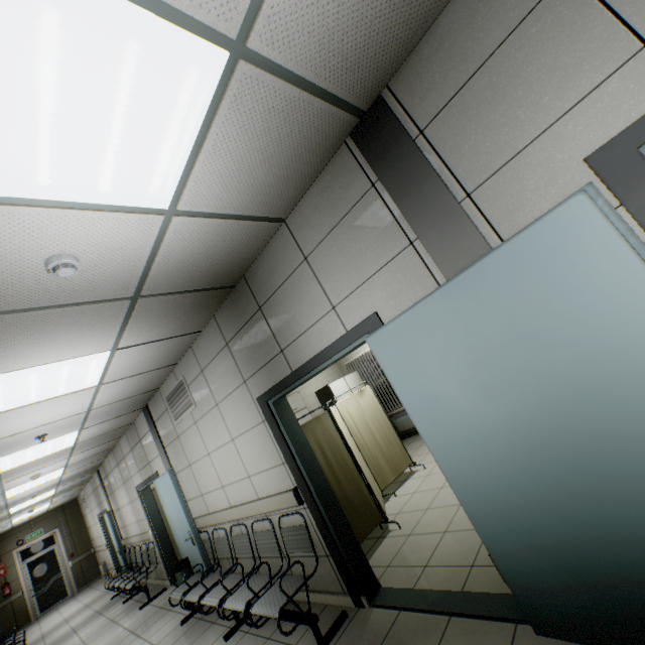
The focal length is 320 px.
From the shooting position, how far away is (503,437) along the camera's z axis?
5.88ft

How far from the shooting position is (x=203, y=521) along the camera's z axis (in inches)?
199

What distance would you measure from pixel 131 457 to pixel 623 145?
8886mm

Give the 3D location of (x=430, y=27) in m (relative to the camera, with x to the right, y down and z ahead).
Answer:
(0.60, -1.63, 1.79)

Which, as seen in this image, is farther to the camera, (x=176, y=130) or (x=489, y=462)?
(x=489, y=462)

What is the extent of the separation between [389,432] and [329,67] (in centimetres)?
531

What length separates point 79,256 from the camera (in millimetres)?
1986

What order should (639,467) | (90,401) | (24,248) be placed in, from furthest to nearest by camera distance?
(90,401)
(24,248)
(639,467)

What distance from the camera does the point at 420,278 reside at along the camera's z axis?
2.08 m

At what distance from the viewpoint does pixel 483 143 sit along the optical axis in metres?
1.72

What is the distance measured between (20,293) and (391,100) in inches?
103

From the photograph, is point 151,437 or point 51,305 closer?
point 51,305

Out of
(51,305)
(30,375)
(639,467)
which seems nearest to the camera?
(639,467)

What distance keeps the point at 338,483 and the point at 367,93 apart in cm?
403

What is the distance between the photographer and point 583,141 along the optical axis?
1468 mm

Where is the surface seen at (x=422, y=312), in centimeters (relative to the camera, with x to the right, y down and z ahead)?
(61, -6, 197)

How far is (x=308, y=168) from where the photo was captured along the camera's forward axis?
91.2 inches

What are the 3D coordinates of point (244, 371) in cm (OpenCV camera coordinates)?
(-88, 55, 362)

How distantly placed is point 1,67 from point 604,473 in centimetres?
288

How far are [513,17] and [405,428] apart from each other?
786cm

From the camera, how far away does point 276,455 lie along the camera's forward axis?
3504mm

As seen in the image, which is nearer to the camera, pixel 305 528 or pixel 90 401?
pixel 305 528

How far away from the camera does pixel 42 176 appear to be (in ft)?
4.81
